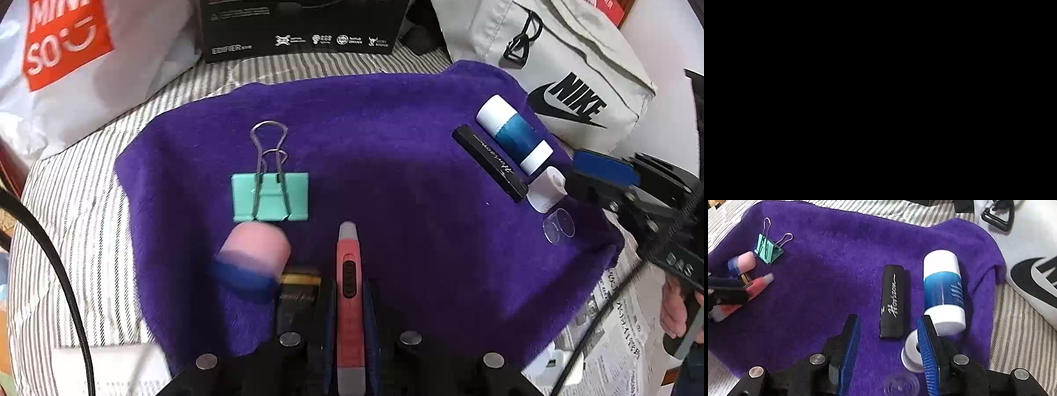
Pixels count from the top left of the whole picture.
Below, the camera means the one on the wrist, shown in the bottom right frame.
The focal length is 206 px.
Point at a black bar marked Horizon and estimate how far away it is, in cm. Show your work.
Pixel: (893, 301)
Opposite edges: (881, 301), (904, 301)
Apparent size = 904 - 881 = 23 px
Actual size ≈ 2.1 cm
Distance = focal length * actual size / apparent size = 206 * 2.1 / 23 = 18.8 cm
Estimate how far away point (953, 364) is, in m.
0.074
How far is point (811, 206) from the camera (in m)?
0.245
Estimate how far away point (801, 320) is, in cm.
18.4
